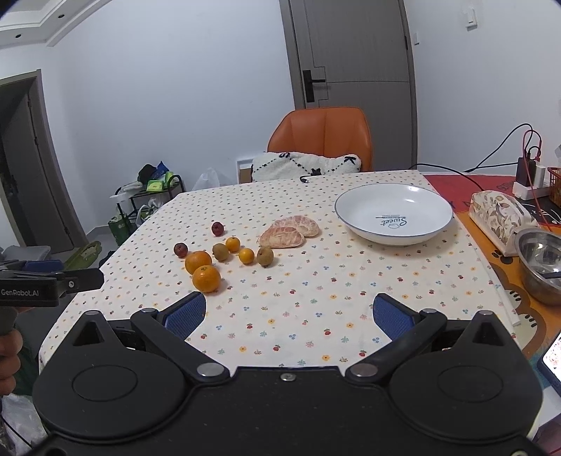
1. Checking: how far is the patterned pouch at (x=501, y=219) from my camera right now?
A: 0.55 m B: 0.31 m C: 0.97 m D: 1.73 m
B
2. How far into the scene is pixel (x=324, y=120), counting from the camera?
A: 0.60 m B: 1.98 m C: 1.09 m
C
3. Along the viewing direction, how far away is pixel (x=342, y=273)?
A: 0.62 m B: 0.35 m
B
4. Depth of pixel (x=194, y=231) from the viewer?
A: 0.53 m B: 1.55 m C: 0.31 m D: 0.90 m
A
